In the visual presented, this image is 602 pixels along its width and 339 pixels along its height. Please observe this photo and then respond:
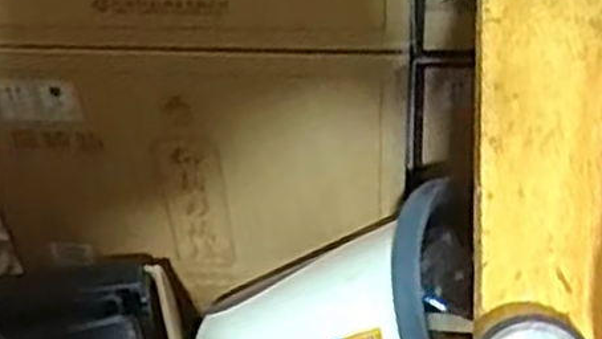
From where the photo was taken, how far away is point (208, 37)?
2.455 feet

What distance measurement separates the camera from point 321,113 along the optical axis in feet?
2.60

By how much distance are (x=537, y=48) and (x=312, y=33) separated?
238 millimetres

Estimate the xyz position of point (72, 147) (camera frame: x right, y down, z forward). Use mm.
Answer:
(-200, -19, 849)

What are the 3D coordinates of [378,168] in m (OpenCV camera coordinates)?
(0.068, -0.001, 0.840)

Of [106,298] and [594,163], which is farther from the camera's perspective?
[106,298]

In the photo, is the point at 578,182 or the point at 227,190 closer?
the point at 578,182

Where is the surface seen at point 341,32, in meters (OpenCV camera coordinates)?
(0.031, -0.104, 0.725)

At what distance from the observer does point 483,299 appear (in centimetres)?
42.6

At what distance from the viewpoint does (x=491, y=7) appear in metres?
0.57

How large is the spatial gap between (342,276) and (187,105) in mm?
192

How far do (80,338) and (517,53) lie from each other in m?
0.44

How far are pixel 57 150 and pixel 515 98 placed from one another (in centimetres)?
47.4

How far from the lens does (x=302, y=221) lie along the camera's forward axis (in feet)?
2.94

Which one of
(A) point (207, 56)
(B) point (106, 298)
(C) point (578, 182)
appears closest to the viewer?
(C) point (578, 182)

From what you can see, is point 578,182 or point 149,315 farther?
point 149,315

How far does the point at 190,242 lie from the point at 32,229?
0.15 meters

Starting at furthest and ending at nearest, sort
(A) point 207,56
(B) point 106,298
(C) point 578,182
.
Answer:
(B) point 106,298, (A) point 207,56, (C) point 578,182

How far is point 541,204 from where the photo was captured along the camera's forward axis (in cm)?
46.1

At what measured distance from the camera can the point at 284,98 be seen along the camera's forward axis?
785mm

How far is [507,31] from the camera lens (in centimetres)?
55.2

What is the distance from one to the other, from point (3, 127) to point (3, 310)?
0.516ft

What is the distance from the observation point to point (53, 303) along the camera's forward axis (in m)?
0.85
